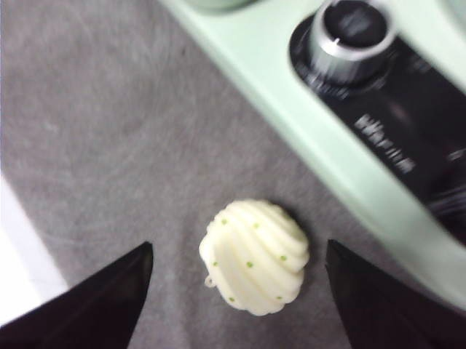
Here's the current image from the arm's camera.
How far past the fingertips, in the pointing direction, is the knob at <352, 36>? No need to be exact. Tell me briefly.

Approximately 4 centimetres.

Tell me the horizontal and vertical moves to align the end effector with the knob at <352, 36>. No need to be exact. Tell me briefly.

Shift 4 centimetres right and 8 centimetres up.

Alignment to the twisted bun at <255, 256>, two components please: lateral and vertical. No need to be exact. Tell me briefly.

Adjust 1 centimetre right and 2 centimetres down.

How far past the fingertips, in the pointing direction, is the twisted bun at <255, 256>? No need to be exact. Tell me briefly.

Approx. 3 centimetres.

